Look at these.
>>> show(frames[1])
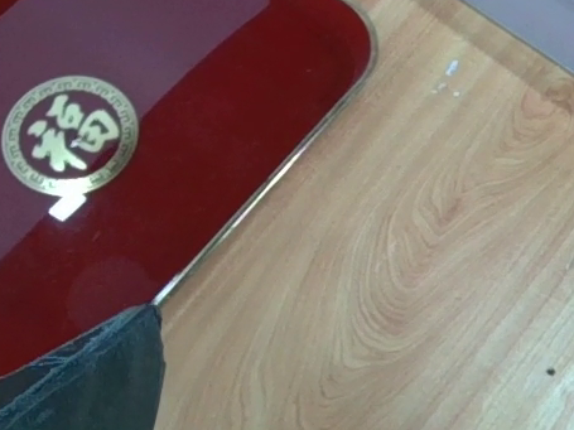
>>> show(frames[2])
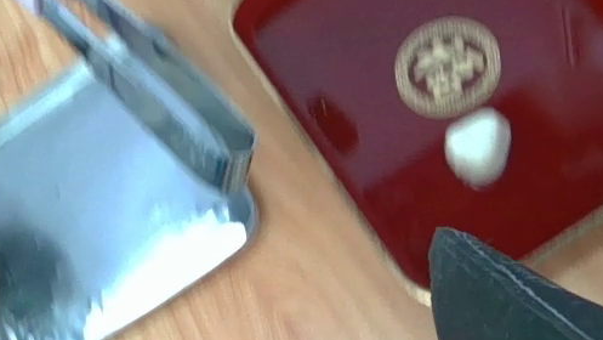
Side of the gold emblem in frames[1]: left.
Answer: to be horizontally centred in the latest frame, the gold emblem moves left.
